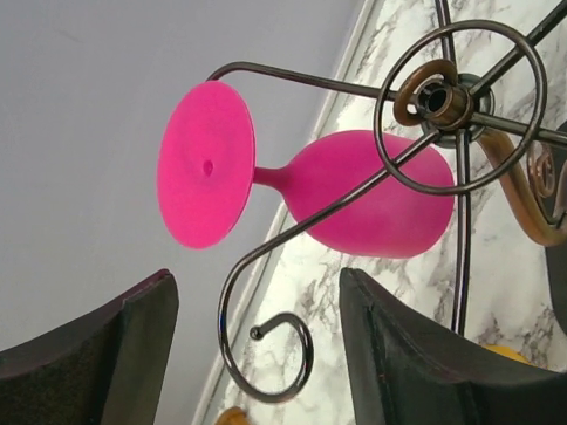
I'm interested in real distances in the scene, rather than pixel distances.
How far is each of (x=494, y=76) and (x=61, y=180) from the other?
43.2 centimetres

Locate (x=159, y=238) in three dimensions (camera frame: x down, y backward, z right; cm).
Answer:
(3.2, -56.1, -15.1)

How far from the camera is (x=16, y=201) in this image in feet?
1.451

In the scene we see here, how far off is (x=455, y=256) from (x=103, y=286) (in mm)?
396

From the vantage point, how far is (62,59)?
42.1cm

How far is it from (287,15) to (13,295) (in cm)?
43.7

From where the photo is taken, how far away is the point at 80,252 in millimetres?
503

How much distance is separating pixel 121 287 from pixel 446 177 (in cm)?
41.5

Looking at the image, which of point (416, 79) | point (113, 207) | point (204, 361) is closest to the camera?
point (416, 79)

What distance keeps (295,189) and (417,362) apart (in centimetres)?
17.5

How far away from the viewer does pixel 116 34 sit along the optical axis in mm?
442

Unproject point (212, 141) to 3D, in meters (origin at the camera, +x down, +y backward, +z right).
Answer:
(-0.032, -0.205, -0.032)

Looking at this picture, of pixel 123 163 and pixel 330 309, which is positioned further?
pixel 330 309

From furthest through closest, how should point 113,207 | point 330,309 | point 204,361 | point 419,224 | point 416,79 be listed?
point 204,361
point 330,309
point 113,207
point 419,224
point 416,79

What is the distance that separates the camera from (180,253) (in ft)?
1.936

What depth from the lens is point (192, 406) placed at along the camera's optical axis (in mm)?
719

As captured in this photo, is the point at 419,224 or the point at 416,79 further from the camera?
the point at 419,224

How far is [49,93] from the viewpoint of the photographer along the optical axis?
0.425 meters

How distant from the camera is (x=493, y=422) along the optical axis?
48 mm

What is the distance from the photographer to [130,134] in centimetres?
48.7

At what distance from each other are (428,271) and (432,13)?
0.293m

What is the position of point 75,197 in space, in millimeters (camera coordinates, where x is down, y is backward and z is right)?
(-16, -477, -218)

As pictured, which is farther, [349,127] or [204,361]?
[204,361]
